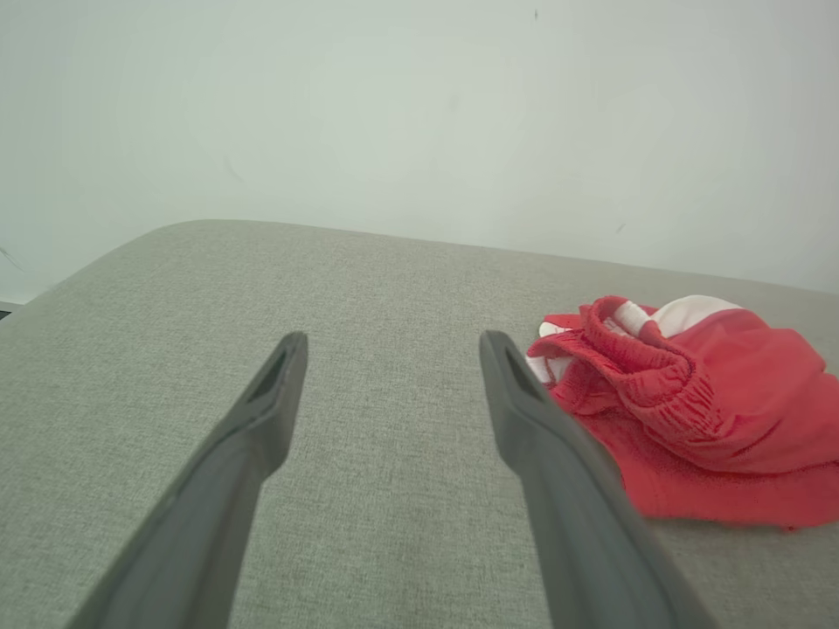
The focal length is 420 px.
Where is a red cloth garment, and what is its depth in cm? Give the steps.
Pixel: (735, 433)
Opposite edges: (602, 298), (816, 525)
Apparent size = √((816 − 602)² + (525 − 298)²) = 312 px
Real size ≈ 14.7 cm
Depth = focal length × real size / apparent size = 420 × 14.7 / 312 = 19.8 cm
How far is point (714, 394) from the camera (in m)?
0.193
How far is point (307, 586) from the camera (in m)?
0.174
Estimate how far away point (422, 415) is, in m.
0.242
